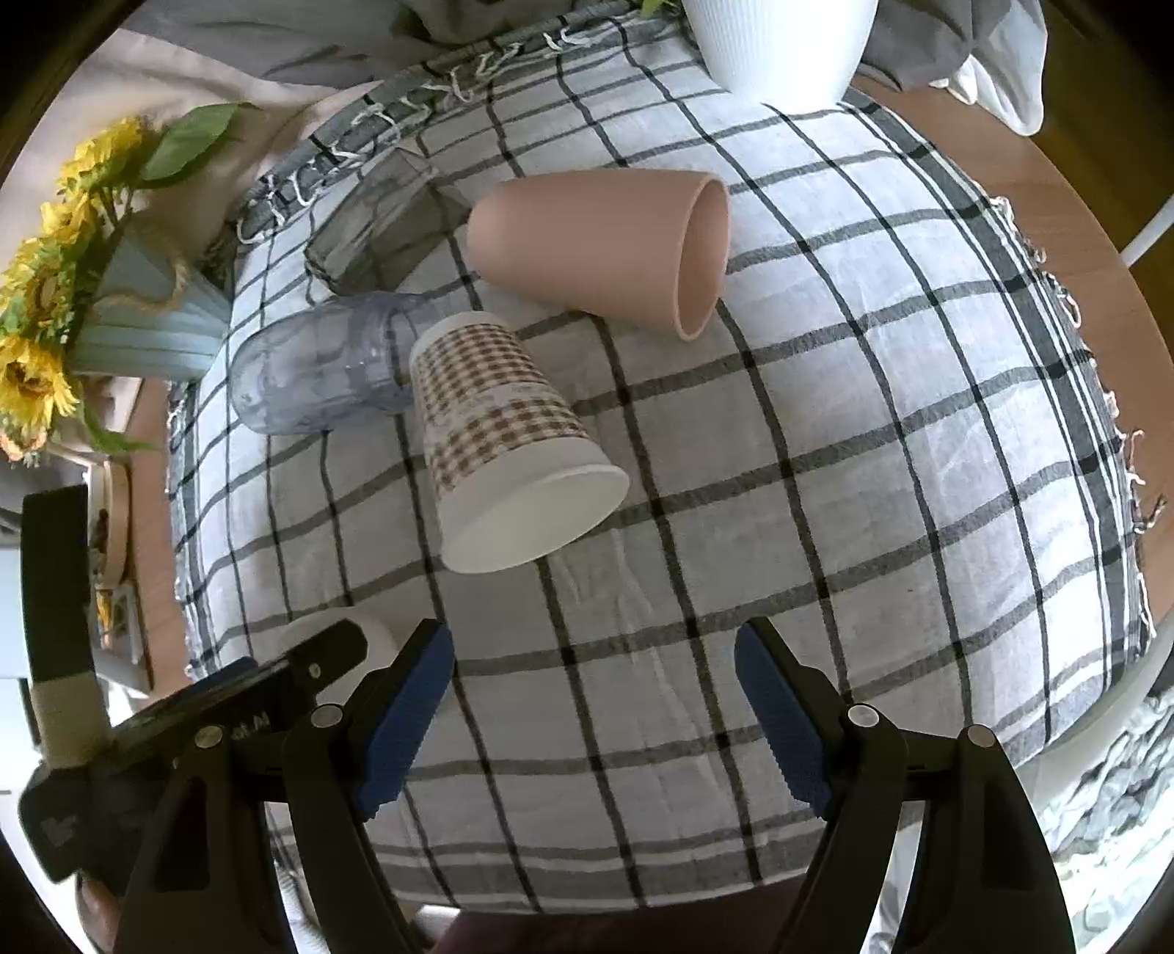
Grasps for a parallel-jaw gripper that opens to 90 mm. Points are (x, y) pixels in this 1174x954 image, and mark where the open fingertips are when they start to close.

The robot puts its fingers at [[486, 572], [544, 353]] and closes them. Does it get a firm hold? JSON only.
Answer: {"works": false, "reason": "slips"}

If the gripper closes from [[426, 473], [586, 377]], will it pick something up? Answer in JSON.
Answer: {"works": true}

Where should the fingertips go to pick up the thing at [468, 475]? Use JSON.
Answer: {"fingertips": [[424, 469], [583, 371]]}

